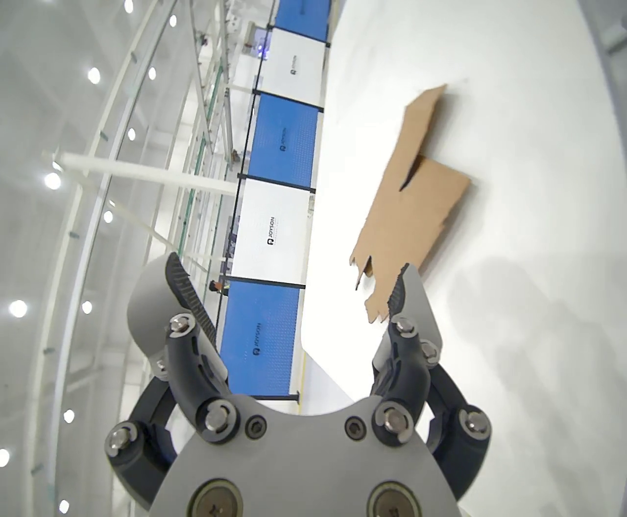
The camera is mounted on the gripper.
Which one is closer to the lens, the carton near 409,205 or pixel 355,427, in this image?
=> That's pixel 355,427.
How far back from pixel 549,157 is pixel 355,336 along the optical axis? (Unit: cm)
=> Pixel 355,336 sits 20.2 centimeters further back.
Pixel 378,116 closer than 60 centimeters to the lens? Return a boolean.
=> True
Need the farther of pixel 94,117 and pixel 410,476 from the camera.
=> The farther one is pixel 94,117.
